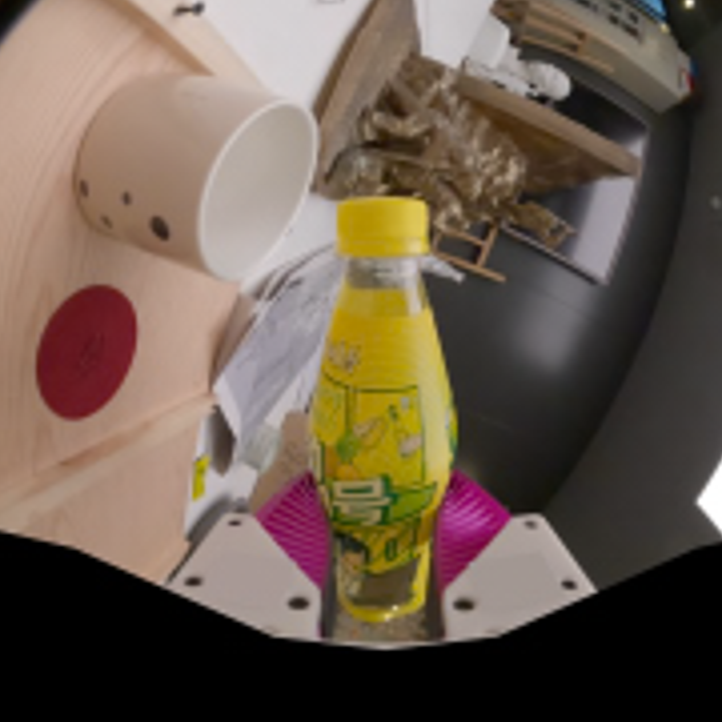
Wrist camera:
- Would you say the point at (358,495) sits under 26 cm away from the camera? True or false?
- true
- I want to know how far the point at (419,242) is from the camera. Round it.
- 10 cm.
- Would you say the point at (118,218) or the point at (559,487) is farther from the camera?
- The point at (559,487) is the farther one.
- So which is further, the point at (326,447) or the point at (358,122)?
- the point at (358,122)
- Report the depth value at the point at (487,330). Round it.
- I'd say 235 cm.
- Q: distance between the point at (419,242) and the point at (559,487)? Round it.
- About 324 cm.
